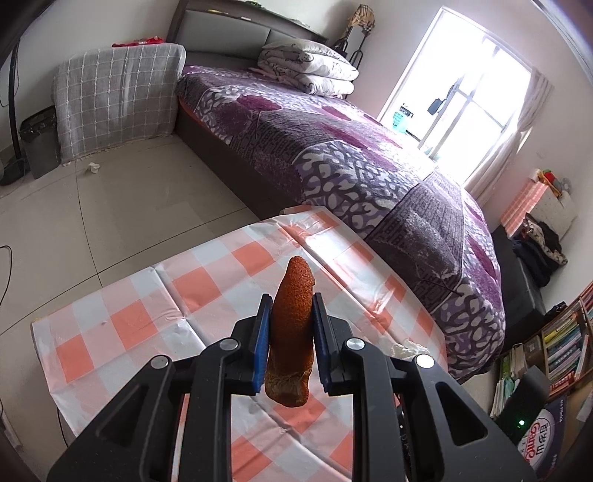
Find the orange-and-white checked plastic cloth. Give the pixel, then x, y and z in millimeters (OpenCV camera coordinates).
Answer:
[148,326], at (-189, 107, 245)

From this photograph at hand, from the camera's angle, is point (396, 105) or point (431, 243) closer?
point (431, 243)

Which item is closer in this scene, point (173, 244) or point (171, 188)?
point (173, 244)

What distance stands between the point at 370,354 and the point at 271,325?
0.050 meters

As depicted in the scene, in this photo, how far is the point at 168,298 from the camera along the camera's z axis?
0.925ft

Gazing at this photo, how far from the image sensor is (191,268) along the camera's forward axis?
324 millimetres

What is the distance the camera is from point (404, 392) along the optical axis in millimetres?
61

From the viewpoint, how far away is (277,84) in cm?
120.8

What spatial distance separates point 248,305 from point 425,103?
272.2 centimetres

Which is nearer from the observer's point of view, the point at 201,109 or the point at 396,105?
the point at 201,109

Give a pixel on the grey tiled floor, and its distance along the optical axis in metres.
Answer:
(111, 223), 0.583 metres

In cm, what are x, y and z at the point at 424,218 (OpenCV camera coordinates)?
(37.7, -7.8, 56.6)

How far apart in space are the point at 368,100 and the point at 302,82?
4.195 feet

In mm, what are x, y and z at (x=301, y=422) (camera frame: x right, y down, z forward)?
(12, 235, 236)

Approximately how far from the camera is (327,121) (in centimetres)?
87.5

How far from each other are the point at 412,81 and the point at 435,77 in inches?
11.39

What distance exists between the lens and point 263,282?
360 millimetres

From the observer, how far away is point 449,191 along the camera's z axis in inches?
40.16

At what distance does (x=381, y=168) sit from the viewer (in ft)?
2.225
